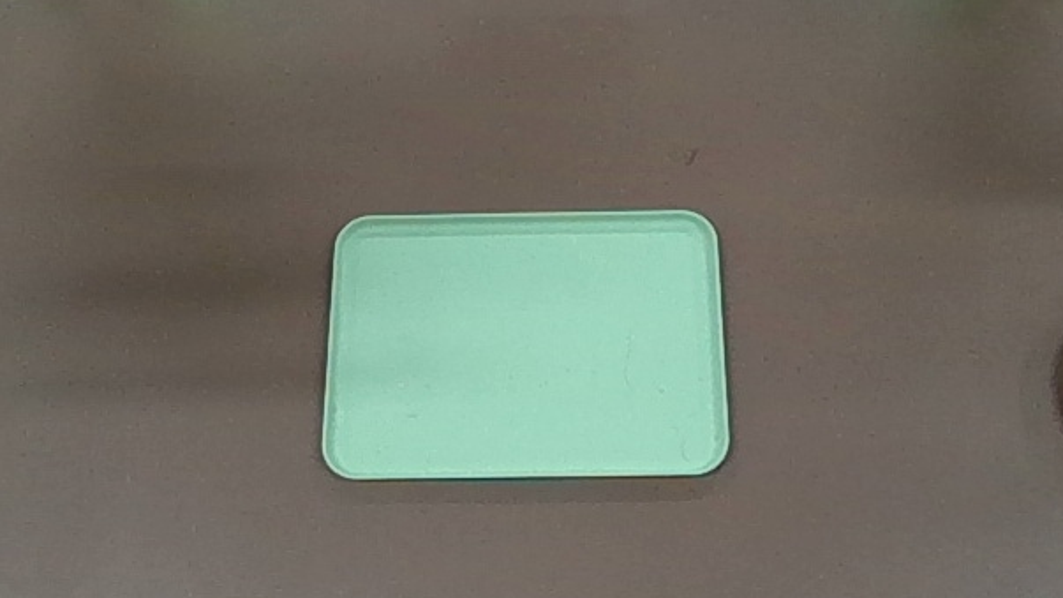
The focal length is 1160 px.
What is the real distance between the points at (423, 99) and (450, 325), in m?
0.261
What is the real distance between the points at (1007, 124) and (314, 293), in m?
0.735
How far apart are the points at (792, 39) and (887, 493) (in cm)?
49.9
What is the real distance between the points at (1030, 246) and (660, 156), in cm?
38.1
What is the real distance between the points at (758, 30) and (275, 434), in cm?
66.2
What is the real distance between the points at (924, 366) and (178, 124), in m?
0.803
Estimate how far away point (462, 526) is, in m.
1.074
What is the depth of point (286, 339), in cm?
114.4
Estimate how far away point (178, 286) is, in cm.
116.9
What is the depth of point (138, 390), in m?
1.127
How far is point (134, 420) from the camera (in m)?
1.117
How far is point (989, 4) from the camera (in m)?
1.260
